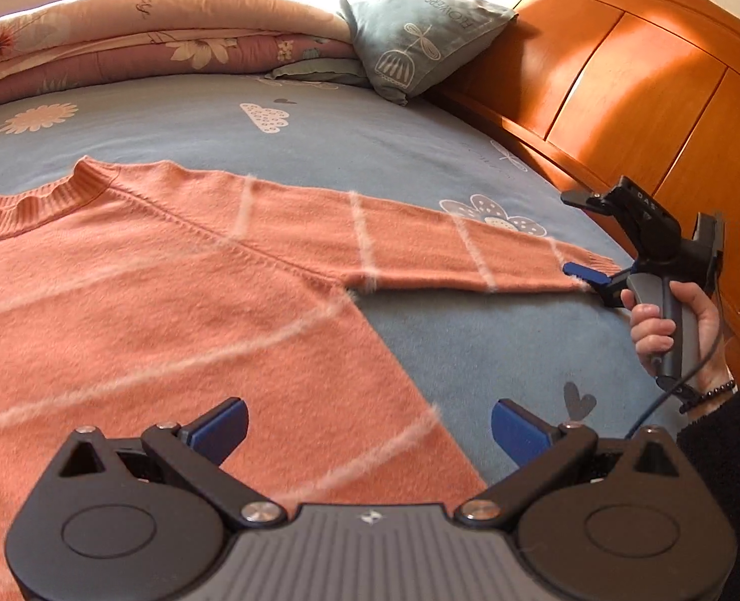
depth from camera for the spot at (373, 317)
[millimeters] 256 mm
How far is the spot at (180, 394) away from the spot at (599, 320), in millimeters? 391 mm
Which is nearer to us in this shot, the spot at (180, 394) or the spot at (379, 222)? the spot at (180, 394)
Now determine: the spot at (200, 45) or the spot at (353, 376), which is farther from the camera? the spot at (200, 45)
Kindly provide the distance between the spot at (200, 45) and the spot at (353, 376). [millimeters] 798 mm
